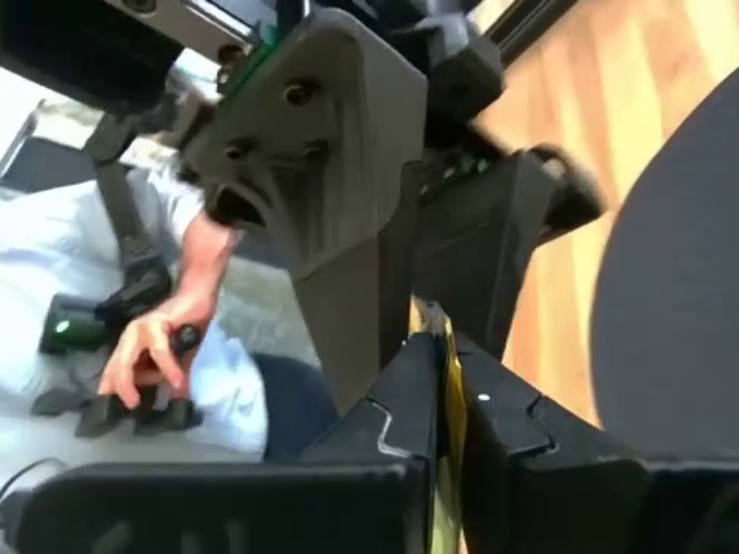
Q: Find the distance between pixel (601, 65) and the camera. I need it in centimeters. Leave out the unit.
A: 45.5
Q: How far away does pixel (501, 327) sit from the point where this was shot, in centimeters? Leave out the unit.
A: 12.4
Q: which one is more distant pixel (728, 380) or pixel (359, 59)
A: pixel (728, 380)
